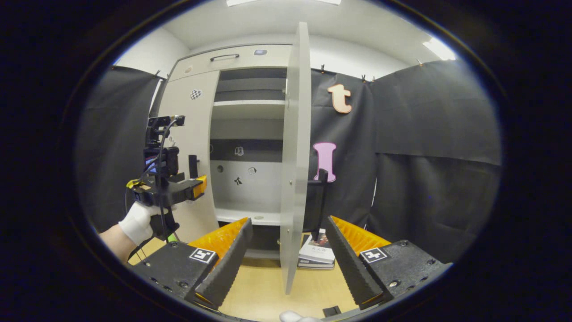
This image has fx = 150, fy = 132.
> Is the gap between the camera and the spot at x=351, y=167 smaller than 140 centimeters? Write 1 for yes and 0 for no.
1
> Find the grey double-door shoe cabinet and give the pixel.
x=192, y=133
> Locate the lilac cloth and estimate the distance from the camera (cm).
no lilac cloth in this image
